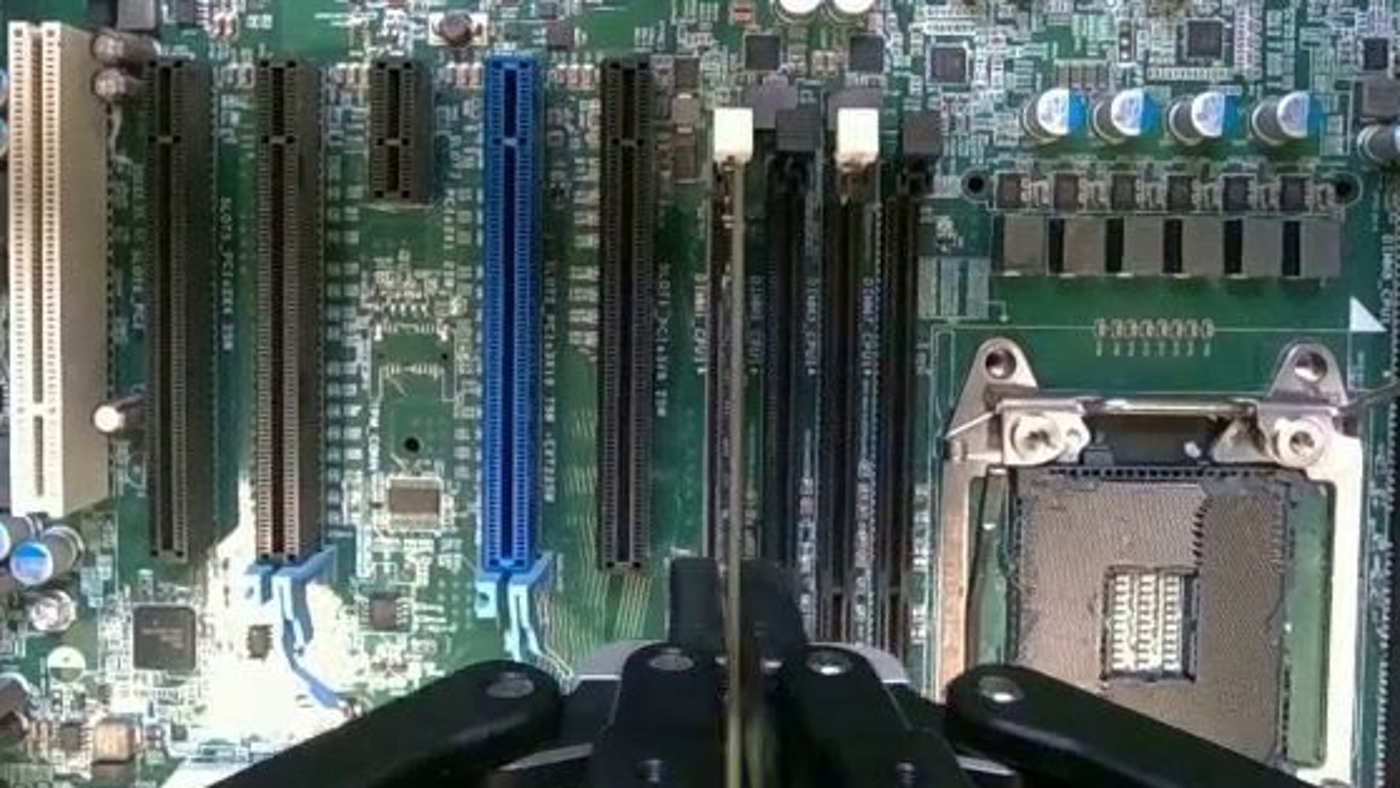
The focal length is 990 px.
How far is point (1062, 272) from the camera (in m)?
0.17
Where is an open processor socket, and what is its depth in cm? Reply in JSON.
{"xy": [1157, 603], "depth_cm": 17.8}
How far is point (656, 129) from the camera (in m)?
0.18
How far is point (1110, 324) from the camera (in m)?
0.18
